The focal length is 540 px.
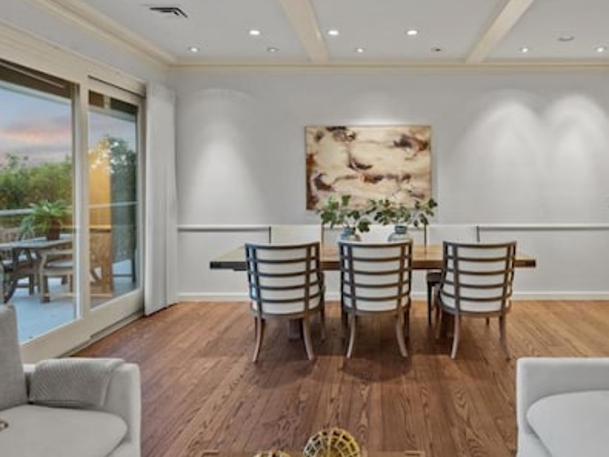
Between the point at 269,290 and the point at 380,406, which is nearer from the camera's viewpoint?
the point at 380,406

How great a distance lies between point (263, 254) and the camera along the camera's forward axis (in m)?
4.11

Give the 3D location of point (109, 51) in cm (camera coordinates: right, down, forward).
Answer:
(-175, -160, 497)

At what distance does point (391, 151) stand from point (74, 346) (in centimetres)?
382

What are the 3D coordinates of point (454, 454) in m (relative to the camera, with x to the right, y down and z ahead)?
(0.74, 1.11, 2.65)

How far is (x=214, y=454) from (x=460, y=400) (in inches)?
79.5

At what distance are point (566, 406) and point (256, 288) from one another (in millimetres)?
2628

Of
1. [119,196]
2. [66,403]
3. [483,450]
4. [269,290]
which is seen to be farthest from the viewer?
[119,196]

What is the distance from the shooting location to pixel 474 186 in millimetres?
6211

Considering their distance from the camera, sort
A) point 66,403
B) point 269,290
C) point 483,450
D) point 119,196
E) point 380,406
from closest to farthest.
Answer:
1. point 66,403
2. point 483,450
3. point 380,406
4. point 269,290
5. point 119,196

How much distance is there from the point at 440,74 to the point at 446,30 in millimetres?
1386

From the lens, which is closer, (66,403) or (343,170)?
(66,403)

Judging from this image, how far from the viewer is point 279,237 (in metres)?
5.64

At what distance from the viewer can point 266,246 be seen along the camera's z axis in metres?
4.10

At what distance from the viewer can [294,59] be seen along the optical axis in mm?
6011

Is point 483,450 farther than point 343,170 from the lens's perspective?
No

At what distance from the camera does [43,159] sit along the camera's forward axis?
4224mm

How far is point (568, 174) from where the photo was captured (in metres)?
6.10

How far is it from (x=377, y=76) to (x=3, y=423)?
17.3 ft

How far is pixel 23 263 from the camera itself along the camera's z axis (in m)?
4.03

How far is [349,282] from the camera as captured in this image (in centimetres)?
428

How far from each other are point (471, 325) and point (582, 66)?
3.30 metres

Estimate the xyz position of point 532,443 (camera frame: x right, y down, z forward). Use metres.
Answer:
(0.88, 0.83, 2.06)
